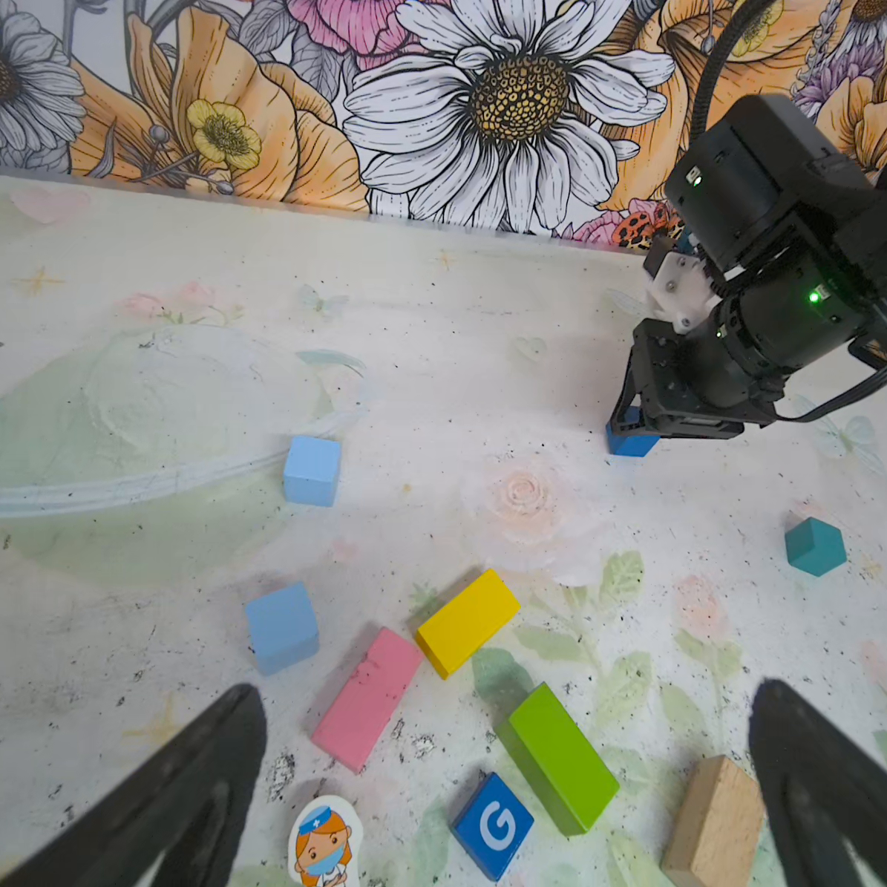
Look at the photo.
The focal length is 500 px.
**Question:** How far is the fingertip position from the pink brick at (367, 698)? Roughly is fine.
**Answer:** About 20 centimeters

